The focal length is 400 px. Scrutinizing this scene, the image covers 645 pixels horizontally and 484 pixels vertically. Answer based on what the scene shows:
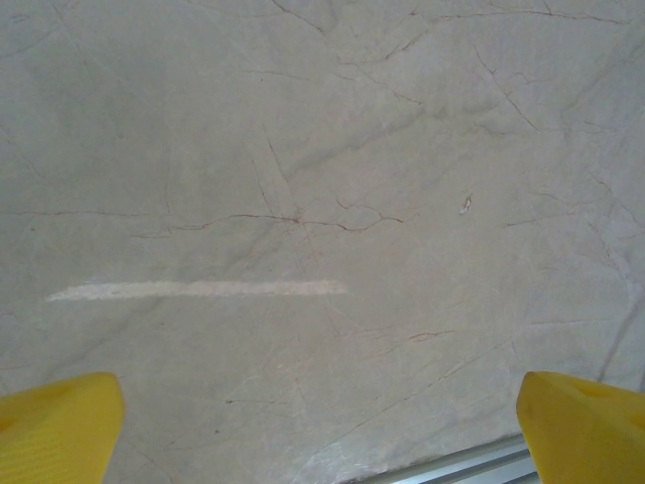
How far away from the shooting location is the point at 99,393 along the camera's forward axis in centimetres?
8.4

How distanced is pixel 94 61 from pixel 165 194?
0.139ft

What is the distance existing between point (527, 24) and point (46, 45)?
0.18 meters

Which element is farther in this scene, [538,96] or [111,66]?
[538,96]

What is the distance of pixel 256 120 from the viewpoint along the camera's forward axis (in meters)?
0.14

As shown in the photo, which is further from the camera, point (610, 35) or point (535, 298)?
point (535, 298)

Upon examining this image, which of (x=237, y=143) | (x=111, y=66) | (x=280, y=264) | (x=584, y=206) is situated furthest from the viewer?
(x=584, y=206)

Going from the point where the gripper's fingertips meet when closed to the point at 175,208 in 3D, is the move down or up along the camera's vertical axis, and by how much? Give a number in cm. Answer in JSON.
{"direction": "up", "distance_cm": 4.7}

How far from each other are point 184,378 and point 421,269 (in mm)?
117

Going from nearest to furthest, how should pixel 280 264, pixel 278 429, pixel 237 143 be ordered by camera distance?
1. pixel 237 143
2. pixel 280 264
3. pixel 278 429

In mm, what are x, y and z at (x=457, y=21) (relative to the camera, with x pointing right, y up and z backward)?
(56, 88, -156)

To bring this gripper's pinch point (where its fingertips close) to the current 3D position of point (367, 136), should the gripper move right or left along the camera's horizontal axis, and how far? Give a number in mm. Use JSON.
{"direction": "right", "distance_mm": 19}

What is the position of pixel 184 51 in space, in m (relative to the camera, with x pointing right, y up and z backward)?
(-0.040, 0.058, -0.119)

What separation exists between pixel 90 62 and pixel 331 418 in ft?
0.59

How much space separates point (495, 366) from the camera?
9.78 inches

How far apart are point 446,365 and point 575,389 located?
0.15 metres

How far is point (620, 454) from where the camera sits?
6.4 cm

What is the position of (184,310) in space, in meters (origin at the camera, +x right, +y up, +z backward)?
(-0.049, -0.025, -0.146)

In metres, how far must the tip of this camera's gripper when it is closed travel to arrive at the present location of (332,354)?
0.09

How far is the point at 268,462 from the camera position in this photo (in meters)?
0.19

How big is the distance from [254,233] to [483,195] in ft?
0.38

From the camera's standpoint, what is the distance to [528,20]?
0.17m

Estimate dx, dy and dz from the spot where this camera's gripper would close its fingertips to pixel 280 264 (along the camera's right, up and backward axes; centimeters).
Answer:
(-1.5, 2.7, -6.4)

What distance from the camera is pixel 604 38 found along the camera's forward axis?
0.20m

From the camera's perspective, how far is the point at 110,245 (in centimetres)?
12.7

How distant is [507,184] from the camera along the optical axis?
199 mm
